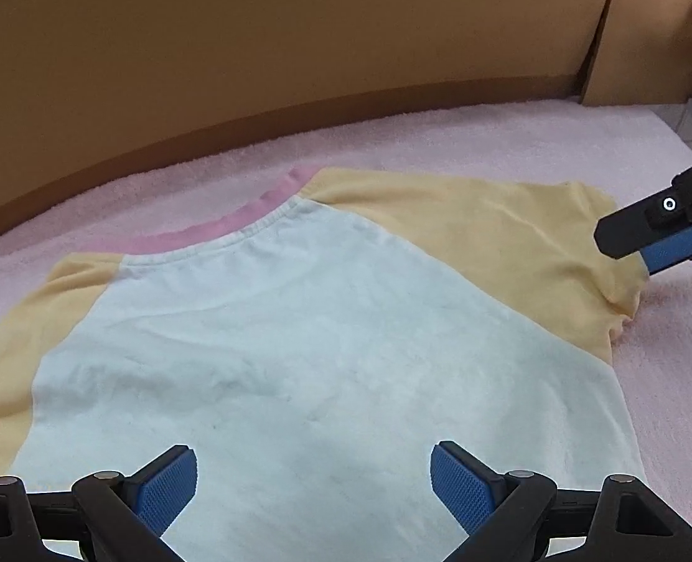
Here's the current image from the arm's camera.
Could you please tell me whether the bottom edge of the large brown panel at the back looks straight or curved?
The bottom edge of the brown panel looks curved.

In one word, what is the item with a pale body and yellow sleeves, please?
Shirt

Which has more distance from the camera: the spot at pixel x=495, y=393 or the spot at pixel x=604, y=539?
the spot at pixel x=495, y=393

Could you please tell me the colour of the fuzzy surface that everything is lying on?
The fuzzy surface is light pink.

